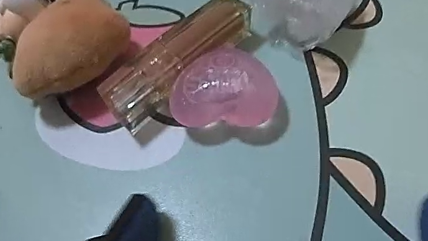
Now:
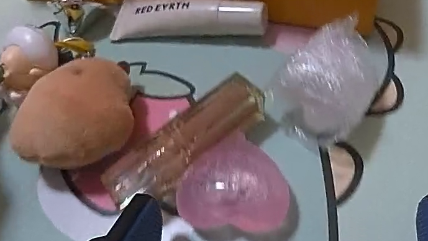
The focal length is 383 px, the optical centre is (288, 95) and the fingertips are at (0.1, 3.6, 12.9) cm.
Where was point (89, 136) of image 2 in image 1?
[81, 59]
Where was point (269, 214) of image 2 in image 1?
[259, 113]
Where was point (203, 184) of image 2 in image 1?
[195, 85]
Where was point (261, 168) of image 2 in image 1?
[250, 71]
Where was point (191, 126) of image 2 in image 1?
[182, 39]
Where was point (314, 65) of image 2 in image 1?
out of view
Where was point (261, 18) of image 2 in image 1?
out of view
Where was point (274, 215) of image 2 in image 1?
[264, 113]
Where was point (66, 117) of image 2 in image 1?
[58, 46]
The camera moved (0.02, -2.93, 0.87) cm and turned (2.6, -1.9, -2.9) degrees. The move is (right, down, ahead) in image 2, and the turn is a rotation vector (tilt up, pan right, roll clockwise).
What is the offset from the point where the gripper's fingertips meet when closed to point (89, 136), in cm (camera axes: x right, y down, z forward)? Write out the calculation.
Same point in image 1: (81, 59)
Lens distortion: too large to triangulate
Depth by eye: about 12.4 cm
Right of the camera: about -7.2 cm
Down from the camera: about 1.5 cm
Offset = (right, down, depth) - fingertips = (-7.2, 1.5, 12.4) - (0.1, 3.6, 12.9) = (-7.3, -2.1, -0.5) cm
Would closing now pinch that exact spot? no
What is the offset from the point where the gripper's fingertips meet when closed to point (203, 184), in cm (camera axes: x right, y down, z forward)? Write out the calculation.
Same point in image 1: (195, 85)
Lens distortion: small
With the camera's turn undone = (195, 85) rotated by (-2.6, 1.9, 2.9) degrees = (209, 98)
Shift in y = 98 - 184 = -86 px
Pixels from centre = 98 - 95 = 3 px
Depth = (focal length * move down - pixels from centre * move ahead) / shift = (383 * (-2.93) - 3 * 0.87) / (-86) = (-1122.19 - 2.61) / (-86) = -1124.8 / (-86) = 13.1 cm
Right of the camera = (x - centre x) * depth / focal length = (203 - 288) * 13.1 / 383 = -2.9 cm
Down from the camera = (y - centre y) * depth / focal length = (184 - 95) * 13.1 / 383 = 3.0 cm
Offset = (right, down, depth) - fingertips = (-2.9, 3.0, 13.1) - (0.1, 3.6, 12.9) = (-3.0, -0.6, 0.2) cm
Would closing now pinch that exact spot? maybe
